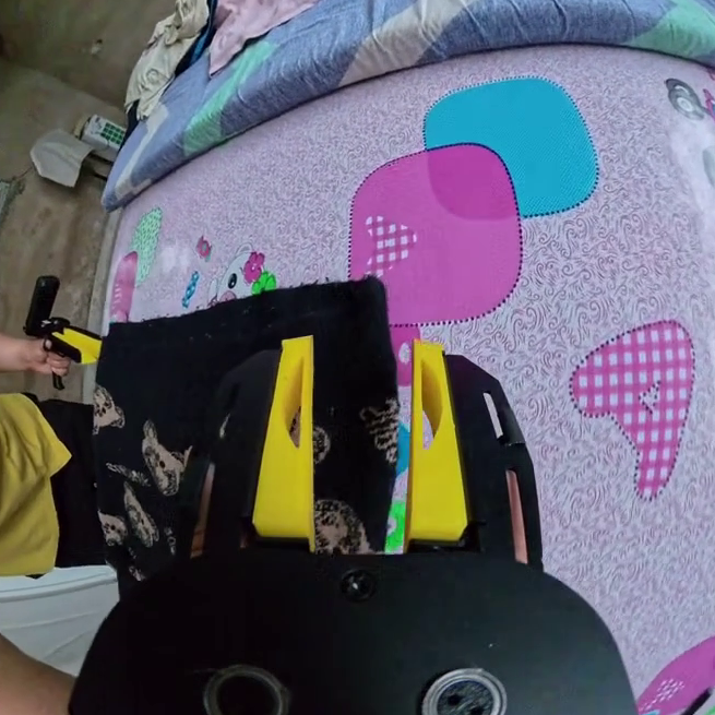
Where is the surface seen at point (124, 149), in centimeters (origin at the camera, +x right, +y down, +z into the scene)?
(-48.3, -42.8, 44.0)

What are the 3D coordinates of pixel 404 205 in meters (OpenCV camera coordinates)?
(0.035, -0.110, 0.208)

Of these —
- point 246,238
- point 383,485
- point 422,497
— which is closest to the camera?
point 422,497

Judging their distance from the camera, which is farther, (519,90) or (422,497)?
(519,90)

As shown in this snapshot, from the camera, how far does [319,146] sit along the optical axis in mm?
254

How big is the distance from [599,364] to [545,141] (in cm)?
15.5

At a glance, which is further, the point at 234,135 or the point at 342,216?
the point at 234,135

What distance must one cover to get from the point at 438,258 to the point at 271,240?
0.525 feet

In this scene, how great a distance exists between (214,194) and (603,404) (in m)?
0.430

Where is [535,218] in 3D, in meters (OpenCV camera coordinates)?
(0.113, -0.086, 0.164)

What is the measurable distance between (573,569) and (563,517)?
0.038 metres

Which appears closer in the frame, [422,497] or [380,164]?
[422,497]

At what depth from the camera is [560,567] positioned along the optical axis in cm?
13.9

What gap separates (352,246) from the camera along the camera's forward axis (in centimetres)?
22.7

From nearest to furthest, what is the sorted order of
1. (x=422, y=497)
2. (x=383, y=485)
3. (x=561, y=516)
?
(x=422, y=497) → (x=561, y=516) → (x=383, y=485)

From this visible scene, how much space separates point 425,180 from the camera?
0.660 feet

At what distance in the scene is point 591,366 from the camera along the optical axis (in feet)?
0.478

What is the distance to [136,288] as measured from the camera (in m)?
0.403

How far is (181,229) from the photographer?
1.159 feet

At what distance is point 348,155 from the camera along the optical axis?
236 millimetres

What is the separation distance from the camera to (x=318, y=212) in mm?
246

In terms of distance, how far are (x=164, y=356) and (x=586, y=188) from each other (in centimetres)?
43.8

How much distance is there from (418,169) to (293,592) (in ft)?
0.814
